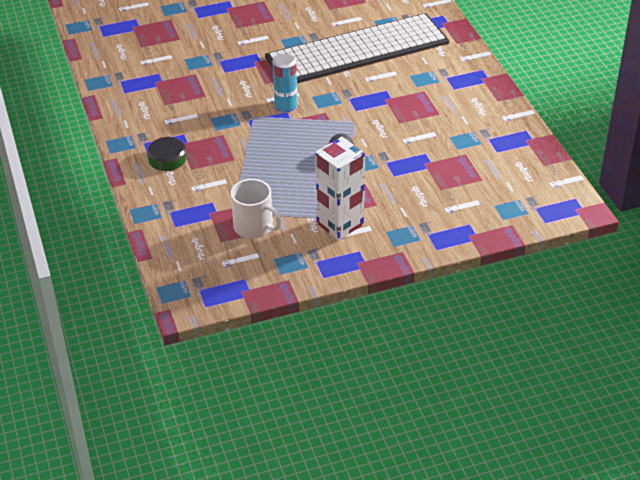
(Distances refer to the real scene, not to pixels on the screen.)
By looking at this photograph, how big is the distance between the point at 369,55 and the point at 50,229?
1.439 meters

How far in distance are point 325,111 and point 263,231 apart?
0.438m

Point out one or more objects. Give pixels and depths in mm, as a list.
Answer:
- box (340, 188): 2620 mm
- can (166, 153): 2872 mm

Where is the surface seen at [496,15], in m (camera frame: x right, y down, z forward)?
(0.668, -0.850, 4.978)

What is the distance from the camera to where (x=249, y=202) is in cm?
275.7

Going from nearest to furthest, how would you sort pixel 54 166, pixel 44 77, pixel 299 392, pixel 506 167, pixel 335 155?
pixel 335 155
pixel 506 167
pixel 299 392
pixel 54 166
pixel 44 77

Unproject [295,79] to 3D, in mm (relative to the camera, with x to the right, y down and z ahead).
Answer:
(-55, -364, 2978)

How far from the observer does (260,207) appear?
8.758 feet

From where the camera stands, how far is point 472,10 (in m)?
5.005

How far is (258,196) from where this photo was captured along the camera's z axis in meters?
2.744

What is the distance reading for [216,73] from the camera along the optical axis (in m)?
3.142

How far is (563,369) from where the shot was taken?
3697 mm

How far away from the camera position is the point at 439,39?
3.208 m

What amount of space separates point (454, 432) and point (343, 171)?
119.1 centimetres

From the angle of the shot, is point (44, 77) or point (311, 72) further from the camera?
point (44, 77)

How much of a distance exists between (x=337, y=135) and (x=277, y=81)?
0.208 metres

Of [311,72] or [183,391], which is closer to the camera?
[311,72]

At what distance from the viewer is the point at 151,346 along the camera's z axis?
377.8 centimetres
